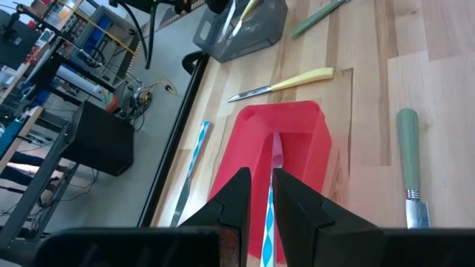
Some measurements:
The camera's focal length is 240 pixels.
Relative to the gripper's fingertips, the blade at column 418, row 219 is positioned 0.160 meters right, 0.097 meters down and 0.091 meters forward.
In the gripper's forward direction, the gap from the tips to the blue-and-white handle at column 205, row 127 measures 0.367 meters.
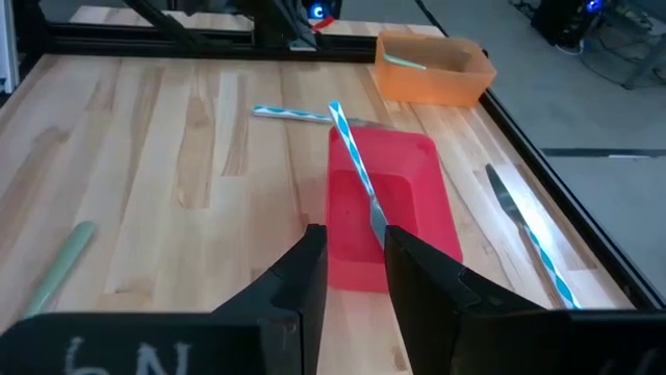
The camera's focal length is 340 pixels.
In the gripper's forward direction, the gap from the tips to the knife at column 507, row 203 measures 0.308 meters.
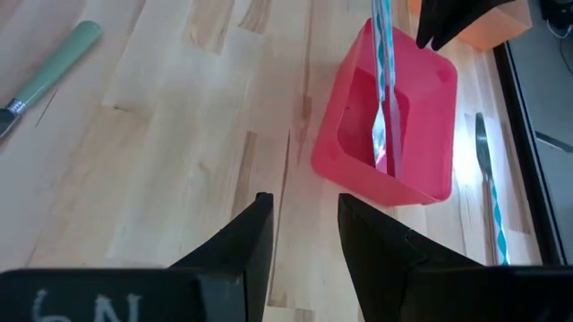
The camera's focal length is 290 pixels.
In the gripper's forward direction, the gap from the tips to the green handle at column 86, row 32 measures 0.189 meters.
